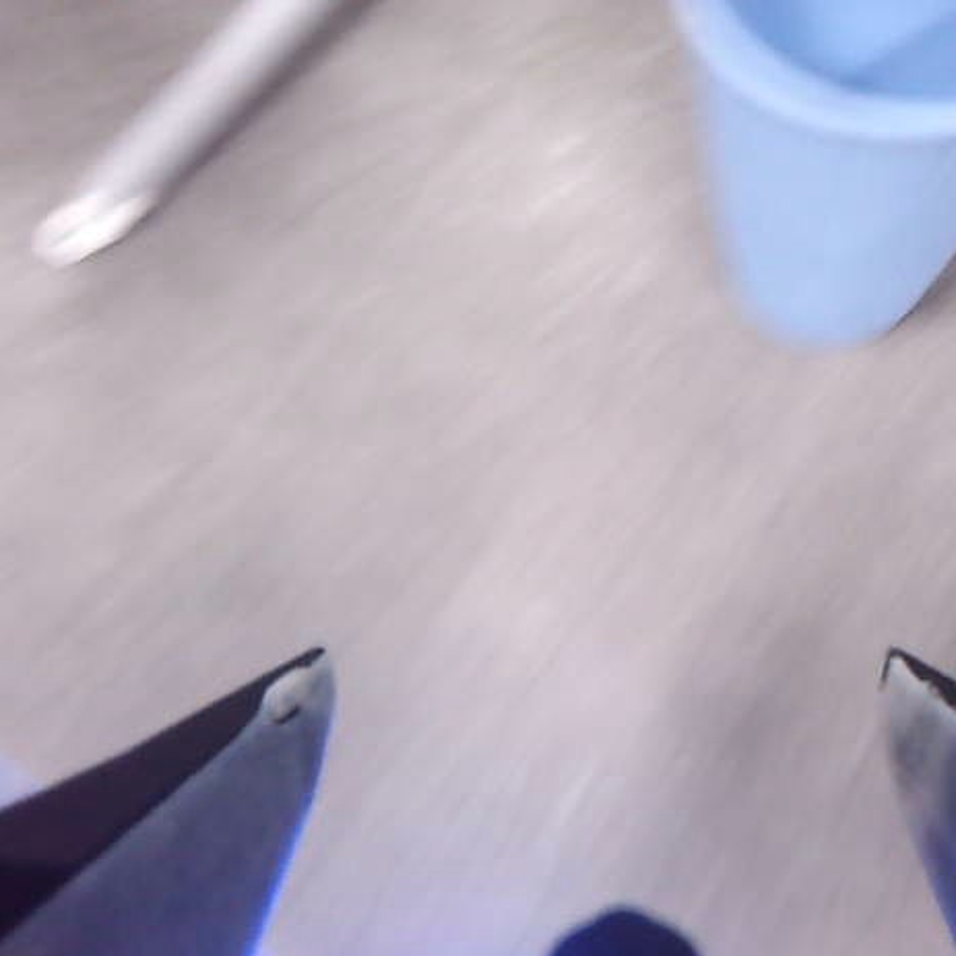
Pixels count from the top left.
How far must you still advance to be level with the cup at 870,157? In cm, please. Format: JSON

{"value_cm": 6.6}

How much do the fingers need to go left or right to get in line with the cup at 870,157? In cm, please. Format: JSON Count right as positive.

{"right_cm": 4.8}

